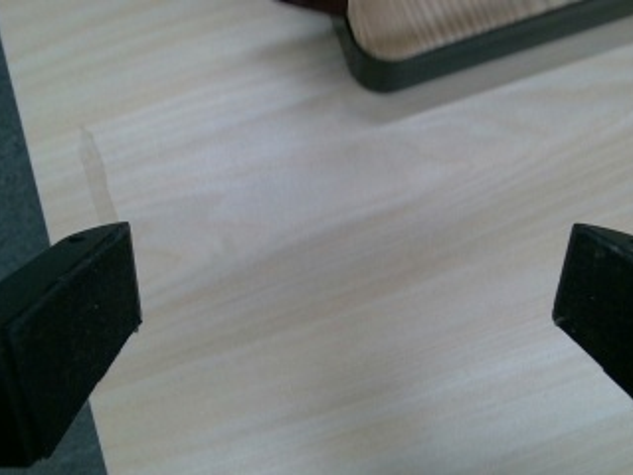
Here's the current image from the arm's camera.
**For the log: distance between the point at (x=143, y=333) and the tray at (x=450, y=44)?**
That's roughly 7.4 inches.

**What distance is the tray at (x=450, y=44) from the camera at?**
7.1 inches or so.

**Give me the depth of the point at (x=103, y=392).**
Its depth is about 7.6 inches.

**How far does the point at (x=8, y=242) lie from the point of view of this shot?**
The depth is 32.8 inches.

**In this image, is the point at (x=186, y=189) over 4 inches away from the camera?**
Yes.

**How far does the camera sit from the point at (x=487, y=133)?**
About 8.1 inches.

